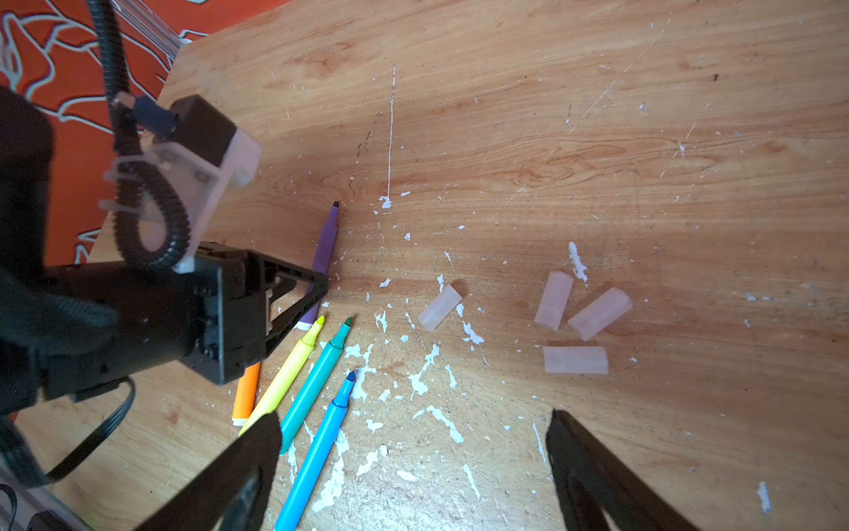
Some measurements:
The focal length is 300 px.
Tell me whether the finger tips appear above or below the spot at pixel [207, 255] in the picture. below
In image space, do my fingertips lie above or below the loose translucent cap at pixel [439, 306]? below
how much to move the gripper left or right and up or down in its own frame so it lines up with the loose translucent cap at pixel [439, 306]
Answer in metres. right 0.017 m, then down 0.047 m
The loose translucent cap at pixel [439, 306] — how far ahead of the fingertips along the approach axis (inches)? 5.1 in
